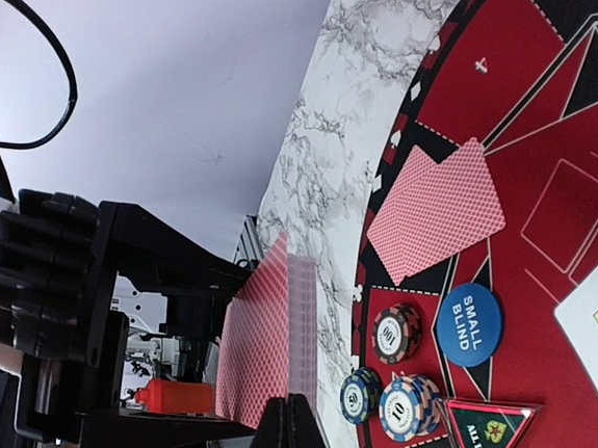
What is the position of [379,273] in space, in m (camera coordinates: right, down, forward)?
(0.064, 0.039, 0.278)

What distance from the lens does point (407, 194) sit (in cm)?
26.1

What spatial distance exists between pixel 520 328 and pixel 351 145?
247mm

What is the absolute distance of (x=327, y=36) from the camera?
449 millimetres

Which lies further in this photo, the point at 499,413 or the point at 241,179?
the point at 241,179

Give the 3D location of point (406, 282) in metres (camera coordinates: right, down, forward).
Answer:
(0.077, 0.041, 0.248)

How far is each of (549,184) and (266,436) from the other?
172 millimetres

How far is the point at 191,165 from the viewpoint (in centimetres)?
60.3

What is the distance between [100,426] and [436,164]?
9.55 inches

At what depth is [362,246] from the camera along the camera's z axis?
1.009ft

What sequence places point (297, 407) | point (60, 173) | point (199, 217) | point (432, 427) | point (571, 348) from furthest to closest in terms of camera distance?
point (199, 217)
point (60, 173)
point (432, 427)
point (571, 348)
point (297, 407)

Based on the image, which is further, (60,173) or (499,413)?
(60,173)

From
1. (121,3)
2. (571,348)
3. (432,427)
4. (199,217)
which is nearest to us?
(571,348)

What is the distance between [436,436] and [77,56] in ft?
2.04

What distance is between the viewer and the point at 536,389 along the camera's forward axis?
0.14 m

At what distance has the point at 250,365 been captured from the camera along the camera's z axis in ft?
0.43

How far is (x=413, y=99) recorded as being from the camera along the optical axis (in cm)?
26.5

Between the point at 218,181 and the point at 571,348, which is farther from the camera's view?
the point at 218,181

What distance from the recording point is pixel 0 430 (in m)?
2.56

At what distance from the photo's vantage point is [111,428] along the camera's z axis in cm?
10.3

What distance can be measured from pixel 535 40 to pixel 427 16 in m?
0.12

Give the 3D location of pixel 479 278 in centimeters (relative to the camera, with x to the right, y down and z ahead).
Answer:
(10.5, 3.1, 18.9)
